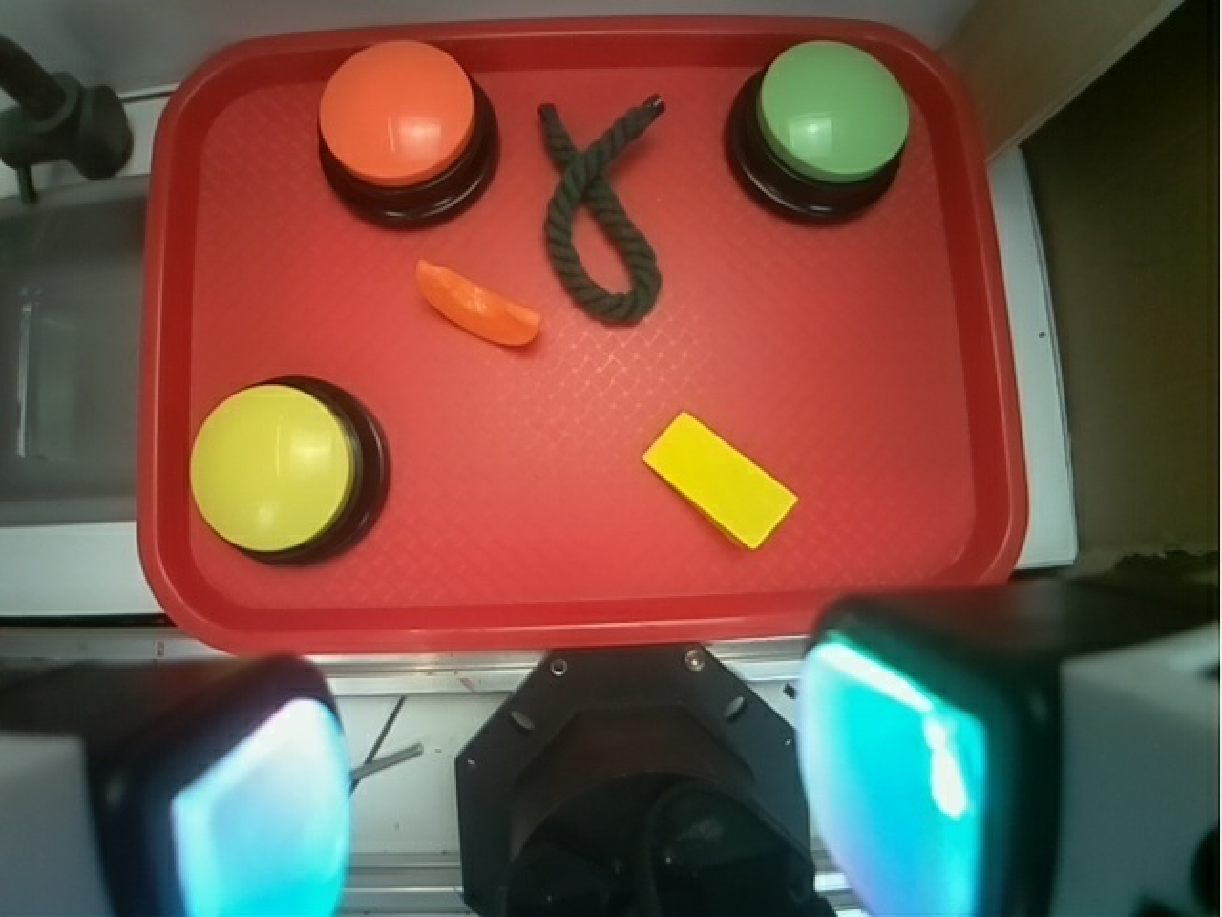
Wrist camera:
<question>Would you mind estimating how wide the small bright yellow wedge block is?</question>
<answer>32mm</answer>
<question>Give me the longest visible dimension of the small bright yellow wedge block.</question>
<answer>64mm</answer>
